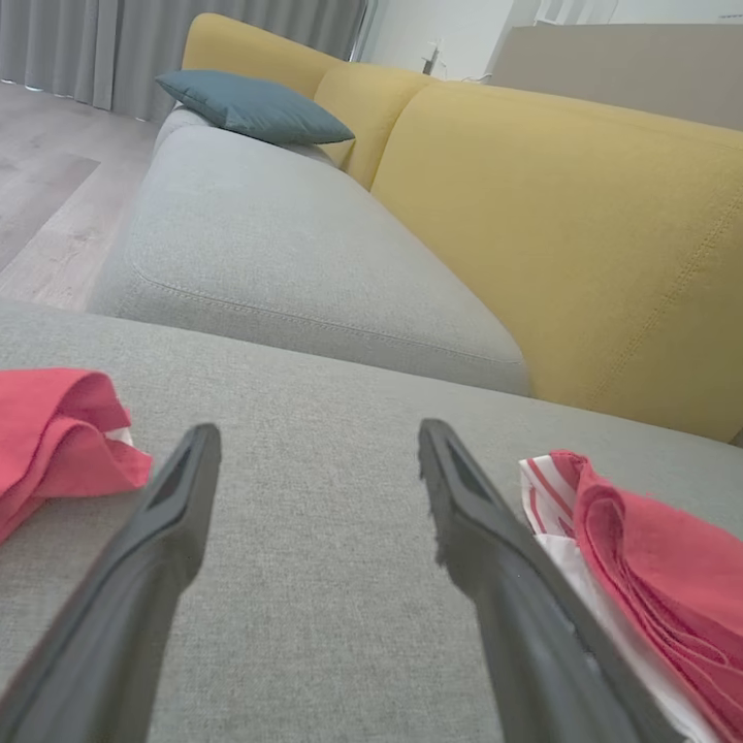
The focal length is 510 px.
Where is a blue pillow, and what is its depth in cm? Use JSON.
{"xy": [249, 106], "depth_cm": 144.7}
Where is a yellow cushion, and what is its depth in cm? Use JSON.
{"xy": [657, 240], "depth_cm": 58.8}
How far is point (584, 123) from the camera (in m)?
0.768
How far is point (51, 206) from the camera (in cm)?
149.0
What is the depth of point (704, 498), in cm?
38.8
